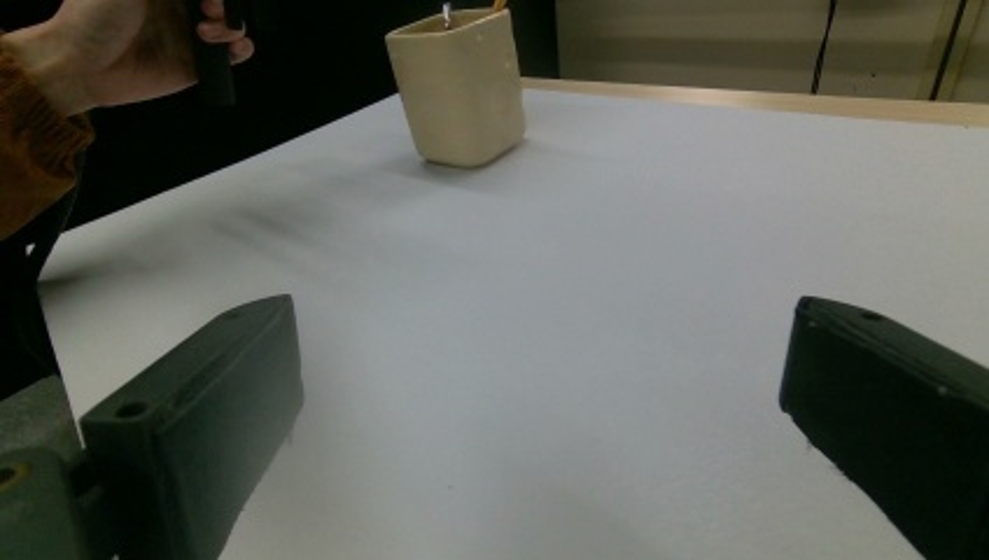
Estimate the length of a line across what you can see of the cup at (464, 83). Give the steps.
Actual span: about 10.0 cm
Edges: (399, 95), (518, 75)
Apparent span = sqrt((518 - 399)^2 + (95 - 75)^2) = 121 px
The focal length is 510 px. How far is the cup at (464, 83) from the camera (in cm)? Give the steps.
Depth = focal length * actual span / apparent span = 510 * 10.0 / 121 = 42.1 cm
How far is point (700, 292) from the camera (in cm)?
25.3
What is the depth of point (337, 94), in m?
0.94
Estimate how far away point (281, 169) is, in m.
0.53
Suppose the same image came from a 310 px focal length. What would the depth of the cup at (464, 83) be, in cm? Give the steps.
Depth = focal length * actual span / apparent span = 310 * 10.0 / 121 = 25.6 cm
